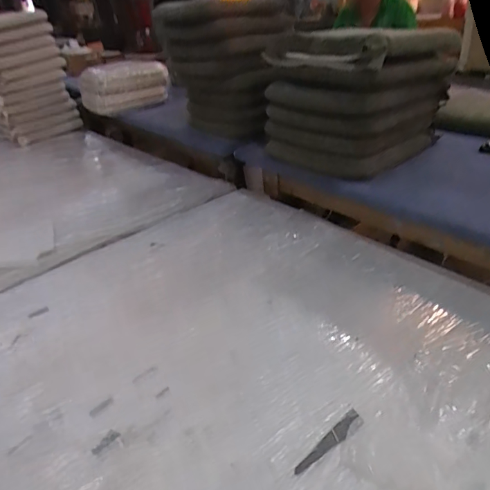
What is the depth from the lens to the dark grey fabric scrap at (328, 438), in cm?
71.8
